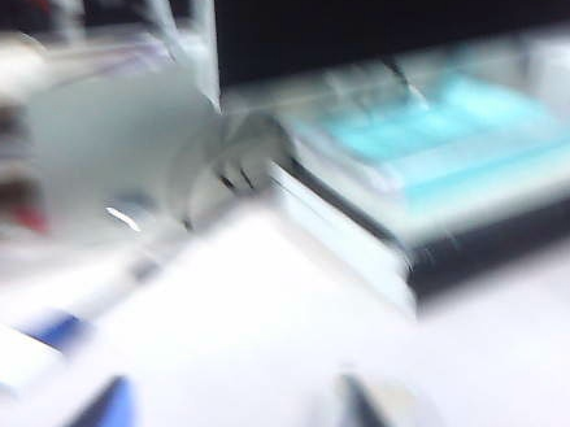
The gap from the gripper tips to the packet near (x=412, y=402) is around 33cm.
